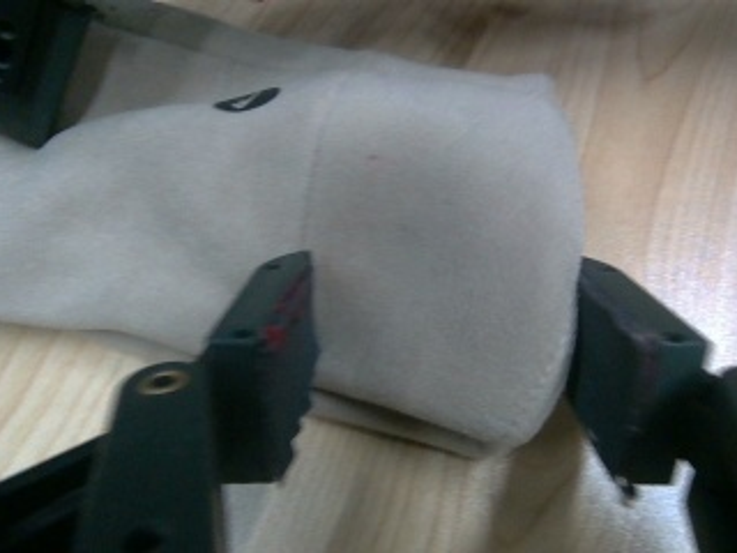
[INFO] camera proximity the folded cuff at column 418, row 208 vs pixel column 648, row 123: the folded cuff at column 418, row 208
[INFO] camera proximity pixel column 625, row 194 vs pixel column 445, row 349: pixel column 445, row 349
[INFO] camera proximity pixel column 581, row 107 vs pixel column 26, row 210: pixel column 26, row 210
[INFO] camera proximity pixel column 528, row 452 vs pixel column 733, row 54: pixel column 528, row 452
